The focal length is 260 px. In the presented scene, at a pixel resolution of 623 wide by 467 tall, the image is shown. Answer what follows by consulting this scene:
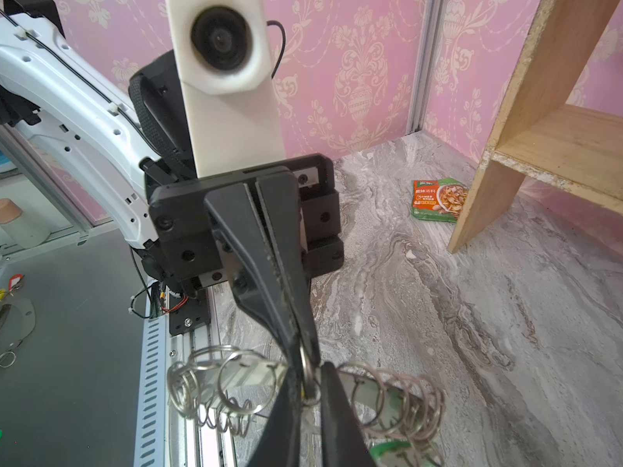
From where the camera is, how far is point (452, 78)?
2.371 feet

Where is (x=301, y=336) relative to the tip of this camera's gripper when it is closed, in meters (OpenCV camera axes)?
(-0.002, -0.016, -0.007)

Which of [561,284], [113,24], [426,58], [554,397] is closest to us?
[554,397]

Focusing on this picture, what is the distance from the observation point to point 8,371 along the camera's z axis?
0.455 meters

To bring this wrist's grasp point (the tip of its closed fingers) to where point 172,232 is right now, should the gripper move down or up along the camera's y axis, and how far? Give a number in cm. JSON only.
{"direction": "up", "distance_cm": 4.9}

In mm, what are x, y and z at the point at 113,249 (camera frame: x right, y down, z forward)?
(-477, 36, 630)

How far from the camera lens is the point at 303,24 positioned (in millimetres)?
609

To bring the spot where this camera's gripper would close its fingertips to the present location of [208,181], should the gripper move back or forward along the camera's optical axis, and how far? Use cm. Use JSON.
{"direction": "forward", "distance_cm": 3.8}

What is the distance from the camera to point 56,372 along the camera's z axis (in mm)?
446

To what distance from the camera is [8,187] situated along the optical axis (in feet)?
2.022

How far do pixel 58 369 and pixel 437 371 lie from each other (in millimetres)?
621

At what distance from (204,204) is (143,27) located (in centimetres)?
61.1

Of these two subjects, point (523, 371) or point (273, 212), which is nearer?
point (273, 212)

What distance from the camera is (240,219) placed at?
0.372ft

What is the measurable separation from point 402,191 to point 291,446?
0.659 metres

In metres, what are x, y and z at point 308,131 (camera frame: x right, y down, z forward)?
(-0.007, -0.284, 0.777)

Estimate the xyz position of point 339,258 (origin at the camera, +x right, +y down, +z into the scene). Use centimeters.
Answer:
(1.8, 1.5, 17.0)

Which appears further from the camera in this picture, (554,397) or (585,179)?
(554,397)

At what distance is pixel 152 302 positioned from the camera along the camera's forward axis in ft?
1.689

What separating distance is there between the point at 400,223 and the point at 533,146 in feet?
0.879

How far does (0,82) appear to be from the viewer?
248mm

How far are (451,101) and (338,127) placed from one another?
1.066ft

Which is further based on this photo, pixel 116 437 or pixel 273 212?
pixel 116 437

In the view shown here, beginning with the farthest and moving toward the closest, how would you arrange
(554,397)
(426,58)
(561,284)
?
(426,58) → (561,284) → (554,397)

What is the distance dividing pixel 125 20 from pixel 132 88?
51.0cm

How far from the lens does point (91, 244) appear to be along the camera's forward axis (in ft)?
2.130

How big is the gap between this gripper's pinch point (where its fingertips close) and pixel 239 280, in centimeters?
6.2
